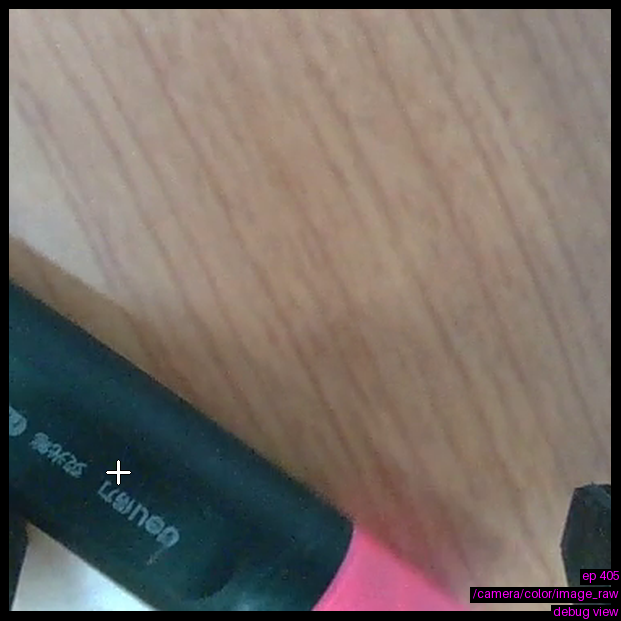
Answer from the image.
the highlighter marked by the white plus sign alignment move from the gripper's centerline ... left 0.023 meters; up 0.015 meters
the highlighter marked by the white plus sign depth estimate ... 0.083 meters
